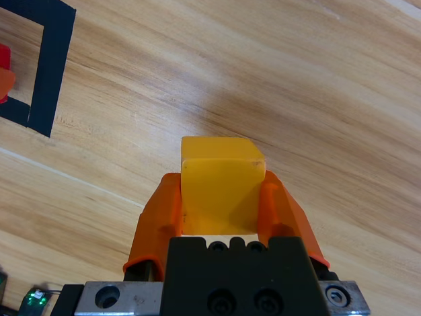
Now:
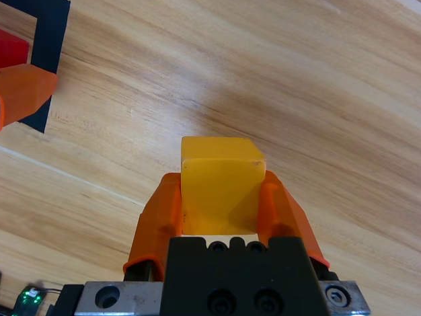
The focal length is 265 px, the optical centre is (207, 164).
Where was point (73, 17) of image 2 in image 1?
[79, 24]
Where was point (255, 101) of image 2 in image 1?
[256, 105]
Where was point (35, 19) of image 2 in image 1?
[42, 27]
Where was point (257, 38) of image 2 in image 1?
[258, 44]
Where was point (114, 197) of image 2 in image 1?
[118, 200]
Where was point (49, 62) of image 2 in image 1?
[55, 68]
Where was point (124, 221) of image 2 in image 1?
[128, 224]
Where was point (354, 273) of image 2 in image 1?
[355, 274]
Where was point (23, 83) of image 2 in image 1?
moved
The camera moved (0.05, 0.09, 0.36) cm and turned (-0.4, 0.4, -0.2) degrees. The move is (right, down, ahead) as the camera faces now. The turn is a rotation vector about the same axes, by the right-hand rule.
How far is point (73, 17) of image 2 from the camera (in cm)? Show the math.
Match in image 1: (79, 24)
Lens distortion: small
With the camera's turn undone = (79, 24) rotated by (0.4, -0.4, 0.2) degrees = (77, 21)
Parallax in x = 77 - 73 = 4 px, too small to triangulate
Depth by eye ≈ 18.0 cm
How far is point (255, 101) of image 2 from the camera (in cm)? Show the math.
Match in image 1: (256, 105)
Lens distortion: small
With the camera's turn undone = (256, 105) rotated by (0.4, -0.4, 0.2) degrees = (254, 103)
Parallax in y = 103 - 101 = 2 px, too small to triangulate
Depth by eye ≈ 19.5 cm
